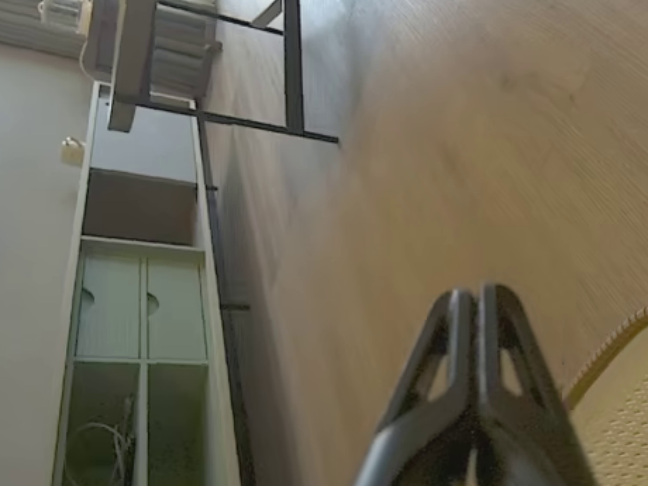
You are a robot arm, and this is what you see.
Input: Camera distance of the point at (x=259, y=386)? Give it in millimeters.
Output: It's roughly 2124 mm from the lens.
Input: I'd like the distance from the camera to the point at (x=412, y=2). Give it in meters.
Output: Depth: 1.467 m.
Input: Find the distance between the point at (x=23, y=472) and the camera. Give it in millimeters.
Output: Roughly 1837 mm.
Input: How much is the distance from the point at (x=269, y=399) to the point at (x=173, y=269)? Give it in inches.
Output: About 17.2 in apart.
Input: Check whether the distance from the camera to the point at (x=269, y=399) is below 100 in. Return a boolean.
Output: true
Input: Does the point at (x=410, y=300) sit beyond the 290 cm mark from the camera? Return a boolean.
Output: false
